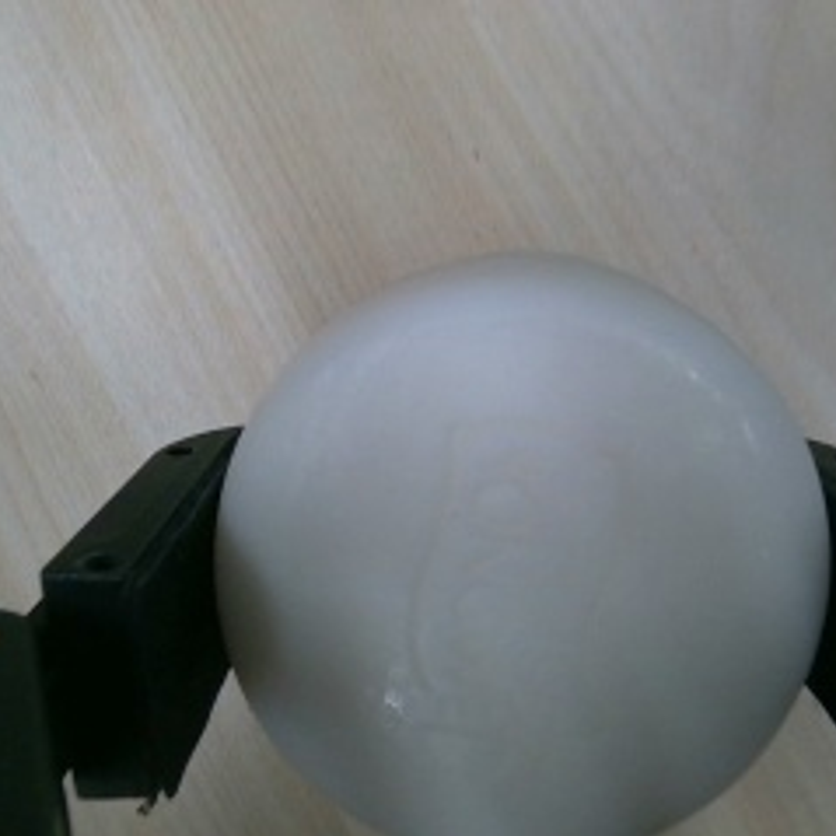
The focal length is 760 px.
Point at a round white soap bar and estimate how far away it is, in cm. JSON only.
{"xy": [522, 540], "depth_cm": 7.0}
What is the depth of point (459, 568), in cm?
7.0
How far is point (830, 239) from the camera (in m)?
0.143
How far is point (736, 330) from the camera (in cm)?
14.5
